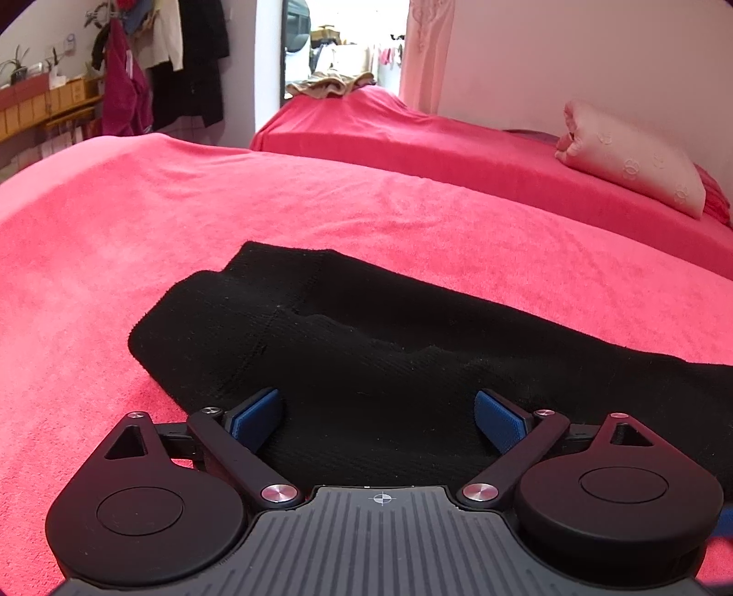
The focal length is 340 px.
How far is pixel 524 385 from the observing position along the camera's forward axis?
151 millimetres

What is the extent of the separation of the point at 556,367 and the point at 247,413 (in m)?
0.150

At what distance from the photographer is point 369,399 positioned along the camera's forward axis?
138mm

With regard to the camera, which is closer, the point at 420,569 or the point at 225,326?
the point at 420,569

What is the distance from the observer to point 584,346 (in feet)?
0.567

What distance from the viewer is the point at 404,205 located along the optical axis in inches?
14.12

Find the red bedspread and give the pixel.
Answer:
[138, 239]

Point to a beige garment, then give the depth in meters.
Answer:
[325, 87], 0.925 meters

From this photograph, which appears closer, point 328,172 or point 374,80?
point 328,172

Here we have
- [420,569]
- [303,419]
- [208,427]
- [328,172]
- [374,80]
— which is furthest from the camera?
[374,80]

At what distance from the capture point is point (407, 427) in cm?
13.5

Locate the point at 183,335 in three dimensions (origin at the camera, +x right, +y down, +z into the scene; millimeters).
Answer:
(-92, 11, 141)

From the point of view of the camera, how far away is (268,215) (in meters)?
0.332

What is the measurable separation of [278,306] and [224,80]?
2039mm

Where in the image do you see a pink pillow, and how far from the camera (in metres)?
[632,161], 0.694 metres

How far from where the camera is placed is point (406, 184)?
1.358ft

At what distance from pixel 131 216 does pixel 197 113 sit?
5.692 ft

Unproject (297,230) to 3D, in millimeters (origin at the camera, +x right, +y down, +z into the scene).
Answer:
(-78, -77, 310)

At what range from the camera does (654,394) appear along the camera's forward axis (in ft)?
0.503

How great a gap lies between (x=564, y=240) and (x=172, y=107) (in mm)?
2048
